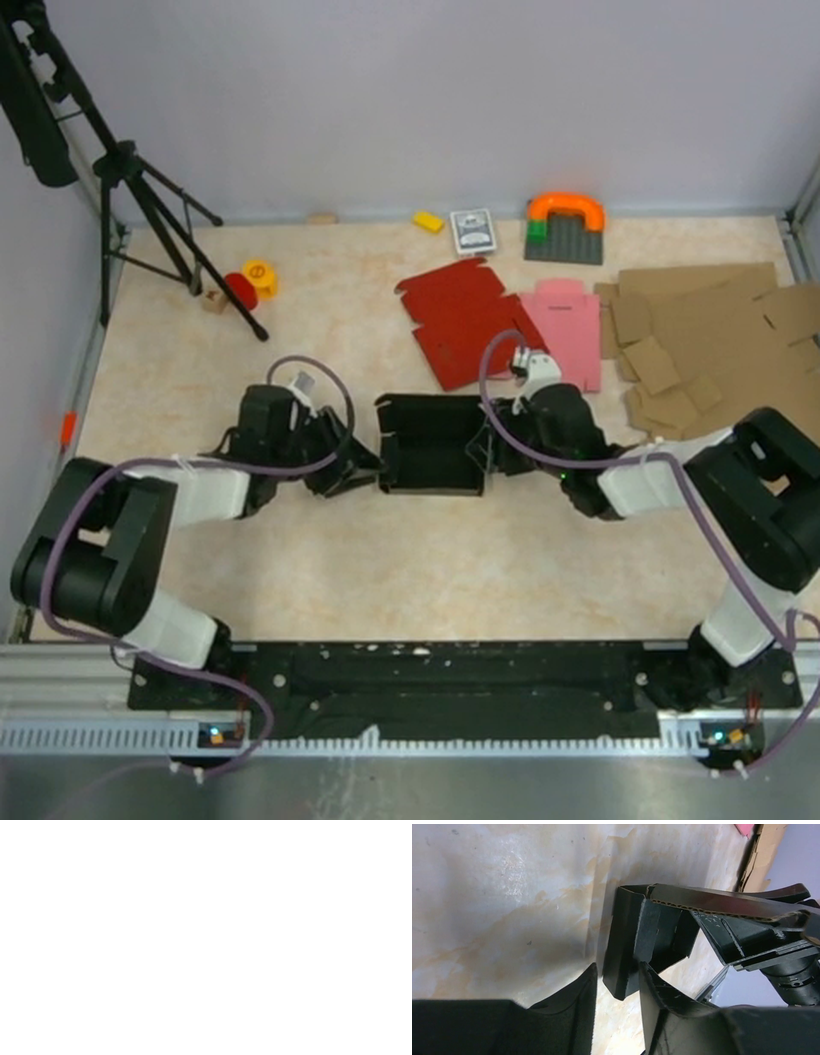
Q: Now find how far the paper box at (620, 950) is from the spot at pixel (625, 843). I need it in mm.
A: Around 75 mm
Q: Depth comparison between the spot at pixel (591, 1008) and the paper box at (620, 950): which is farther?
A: The paper box at (620, 950)
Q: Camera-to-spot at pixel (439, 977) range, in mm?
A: Around 86 mm
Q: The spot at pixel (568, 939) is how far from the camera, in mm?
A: Around 133 mm
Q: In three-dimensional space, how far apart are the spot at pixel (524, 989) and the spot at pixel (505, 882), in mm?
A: Around 61 mm
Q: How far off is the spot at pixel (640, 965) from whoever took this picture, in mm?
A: Around 140 mm
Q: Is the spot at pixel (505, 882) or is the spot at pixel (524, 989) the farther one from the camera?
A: The spot at pixel (524, 989)
